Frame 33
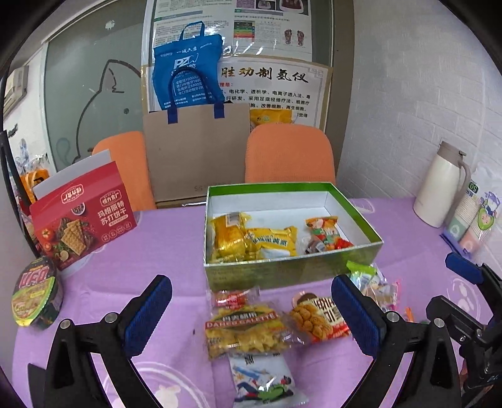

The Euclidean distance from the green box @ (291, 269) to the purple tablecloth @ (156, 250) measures 24.3 centimeters.
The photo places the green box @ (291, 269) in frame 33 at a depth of 25.2 centimeters.
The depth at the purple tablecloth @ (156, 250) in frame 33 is 32.6 centimeters.
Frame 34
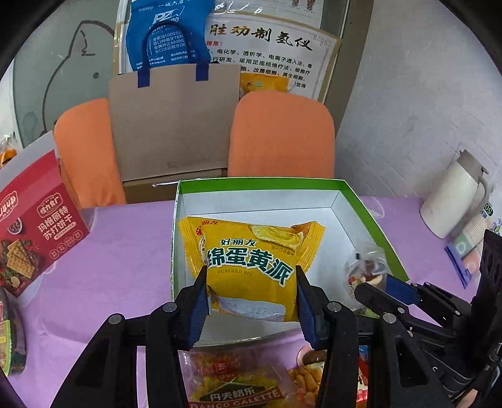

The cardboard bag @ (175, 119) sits 50.4 centimeters from the camera.
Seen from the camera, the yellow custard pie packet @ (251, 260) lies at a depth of 10.3 centimeters.
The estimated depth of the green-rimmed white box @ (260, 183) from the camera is 28.5 centimeters.
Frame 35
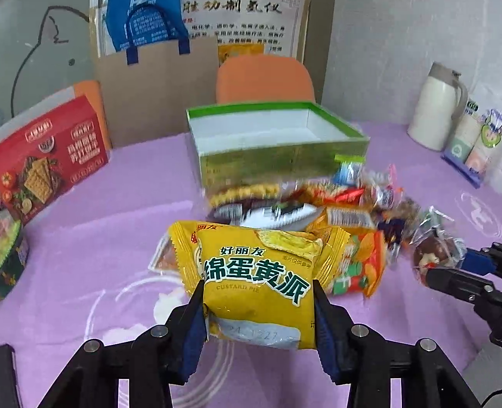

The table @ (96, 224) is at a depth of 28.6 centimeters.
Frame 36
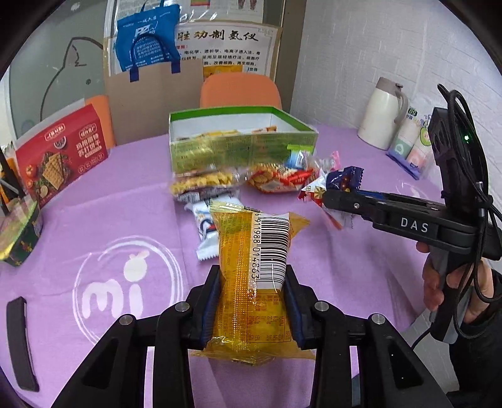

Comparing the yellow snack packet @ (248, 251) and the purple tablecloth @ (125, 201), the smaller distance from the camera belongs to the yellow snack packet.
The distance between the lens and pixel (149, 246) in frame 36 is 21.0 centimeters.
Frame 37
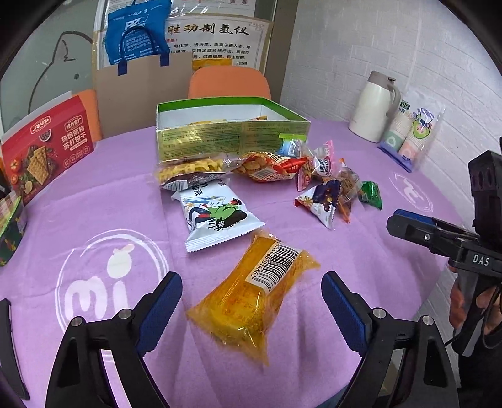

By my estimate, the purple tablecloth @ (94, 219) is 19.4 centimeters from the camera.
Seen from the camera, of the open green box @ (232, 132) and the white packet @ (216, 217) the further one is the open green box.
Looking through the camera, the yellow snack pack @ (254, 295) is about 12.5 centimeters away.
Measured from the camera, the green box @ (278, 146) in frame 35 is 31.4 centimeters away.
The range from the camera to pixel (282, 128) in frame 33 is 64.3 centimeters.
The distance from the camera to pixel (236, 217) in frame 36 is 12.6 centimeters.
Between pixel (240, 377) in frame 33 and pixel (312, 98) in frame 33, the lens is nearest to pixel (240, 377) in frame 33.
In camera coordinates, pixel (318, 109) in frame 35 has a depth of 47.8 centimeters.
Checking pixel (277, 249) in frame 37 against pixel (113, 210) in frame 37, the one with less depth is pixel (277, 249) in frame 37.
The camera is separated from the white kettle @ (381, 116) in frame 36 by 46.3 centimeters.
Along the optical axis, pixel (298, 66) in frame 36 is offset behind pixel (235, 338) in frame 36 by 78.0 centimeters.
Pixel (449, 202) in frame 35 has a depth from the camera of 34.8 centimeters.
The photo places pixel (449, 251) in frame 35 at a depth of 13.7 centimeters.
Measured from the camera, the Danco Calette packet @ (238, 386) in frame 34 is 12.9 centimeters away.
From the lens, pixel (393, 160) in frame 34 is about 59.2 centimeters away.
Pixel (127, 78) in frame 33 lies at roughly 64.0 centimeters from the camera.
